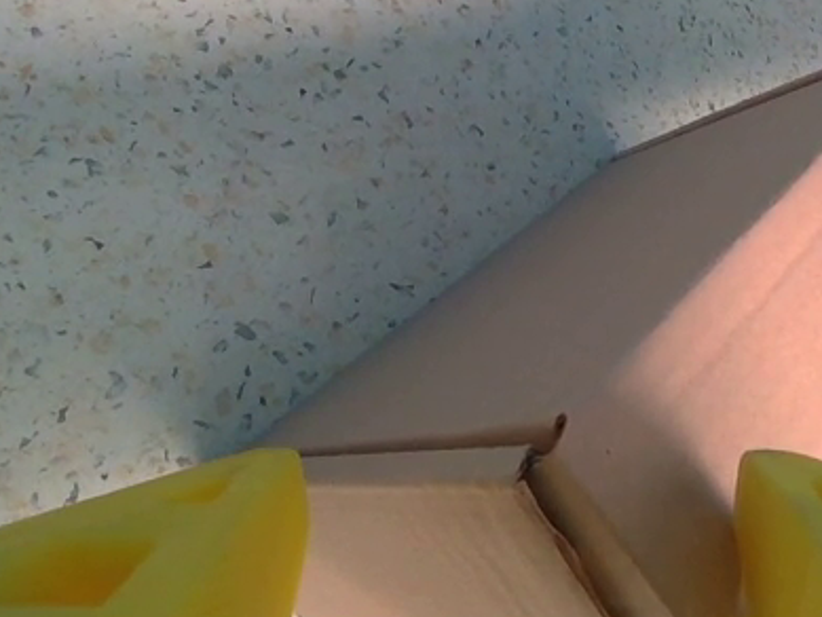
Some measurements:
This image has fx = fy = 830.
Q1. The box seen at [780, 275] — left of the gripper or not?
A1. Nope

Q2. would 50 millimetres of forward travel leave the gripper short of the box
A2. Nope

Q3. What's the vertical misalignment between the gripper heading and the box, seen in the wrist cam? Roughly is fine.
A3. 8 millimetres up

